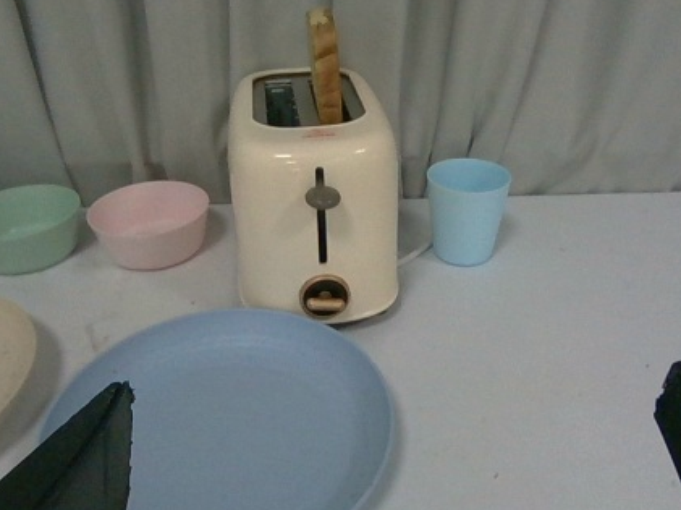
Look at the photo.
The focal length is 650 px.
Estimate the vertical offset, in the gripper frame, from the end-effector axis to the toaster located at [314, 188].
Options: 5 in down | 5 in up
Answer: 5 in down
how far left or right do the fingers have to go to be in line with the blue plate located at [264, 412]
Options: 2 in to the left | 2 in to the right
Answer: 2 in to the left
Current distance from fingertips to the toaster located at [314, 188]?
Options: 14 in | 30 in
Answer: 14 in
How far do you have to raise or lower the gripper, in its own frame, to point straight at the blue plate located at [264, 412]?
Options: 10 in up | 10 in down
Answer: 10 in down
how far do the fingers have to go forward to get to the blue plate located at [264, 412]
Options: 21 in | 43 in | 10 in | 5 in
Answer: 10 in
